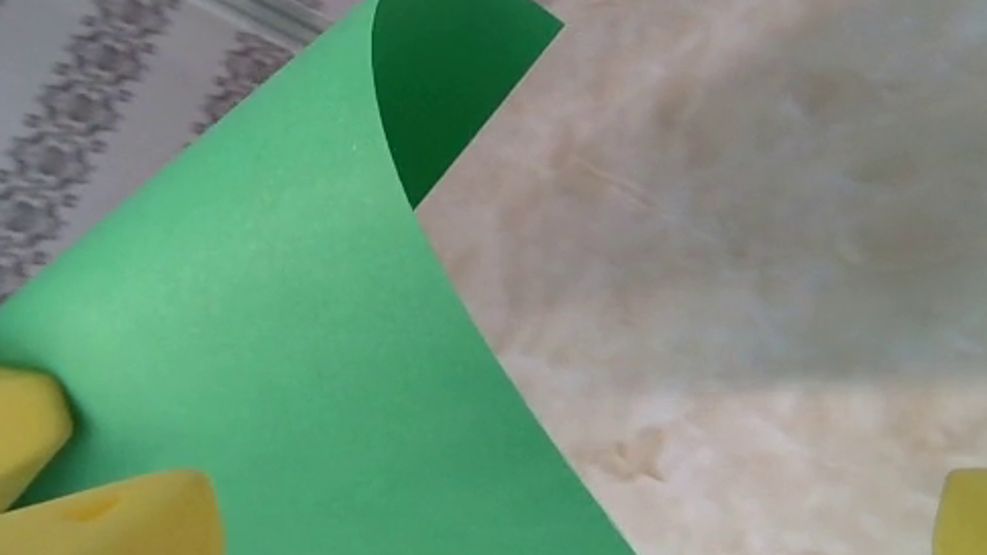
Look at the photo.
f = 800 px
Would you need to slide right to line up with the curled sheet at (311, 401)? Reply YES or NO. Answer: NO
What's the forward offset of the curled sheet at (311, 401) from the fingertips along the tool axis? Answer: about 0.038m
